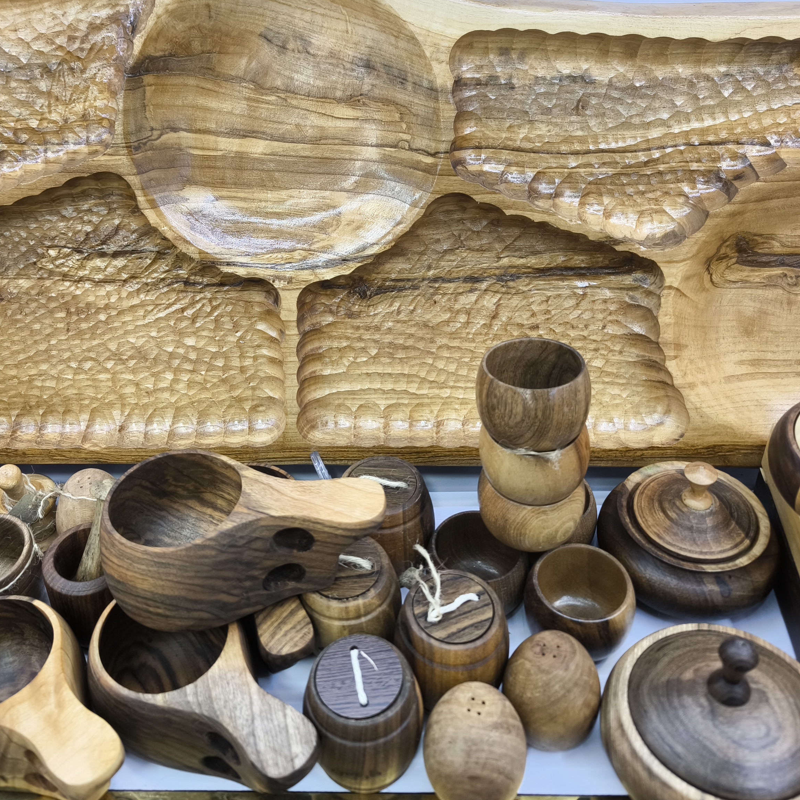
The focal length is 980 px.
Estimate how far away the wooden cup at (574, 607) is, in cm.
56.1
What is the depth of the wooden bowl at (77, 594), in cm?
57.3
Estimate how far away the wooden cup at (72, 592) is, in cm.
57.3
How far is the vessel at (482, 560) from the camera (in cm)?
58.6
